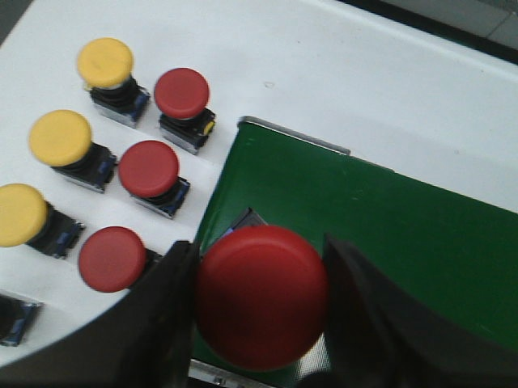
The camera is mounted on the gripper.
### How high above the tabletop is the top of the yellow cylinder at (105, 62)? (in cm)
7.6 centimeters

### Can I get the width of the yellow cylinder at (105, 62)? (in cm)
3.6 centimeters

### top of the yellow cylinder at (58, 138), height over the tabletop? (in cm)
7.7 centimeters

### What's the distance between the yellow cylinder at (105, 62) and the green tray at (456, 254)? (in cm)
26.5 centimeters

